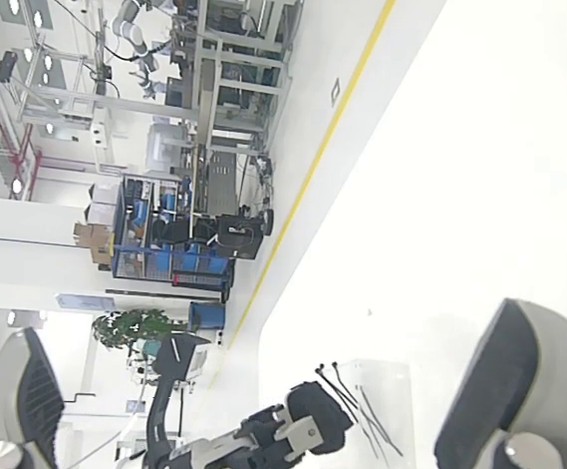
The sheet at pixel (389, 373) and the spot at pixel (41, 102): distance?
[1] 9.1 ft
[2] 16.8 ft
[3] 4.9 ft
[4] 2.7 ft
2
Depth estimate for the sheet at pixel (389, 373), please.
[1] 2.6 ft
[2] 0.3 ft
[3] 0.6 ft
[4] 1.3 ft
4
Where along the depth axis is the spot at pixel (167, 157), counting from the camera?
[1] 15.3 ft
[2] 30.6 ft
1
Guess how far the spot at pixel (316, 198) is from the lens.
[1] 19.7 ft
[2] 40.3 ft
[3] 9.7 ft
3
Based on this photo, what's the distance between the spot at pixel (379, 107) and the spot at pixel (325, 31)?
[1] 13.0 ft
[2] 4.1 ft
[3] 23.3 ft
[4] 7.3 ft
2
How far does the spot at pixel (476, 244) lie from the point of view of this shot?
[1] 1.0 ft
[2] 1.8 ft
1
quick q: the spot at pixel (379, 107) under 3.1 ft from the cam?
[1] No
[2] Yes
1
how far away is the spot at pixel (167, 157) from the spot at pixel (432, 200)
[1] 24.9 ft
[2] 41.4 ft
[3] 15.0 ft
[4] 9.0 ft
3
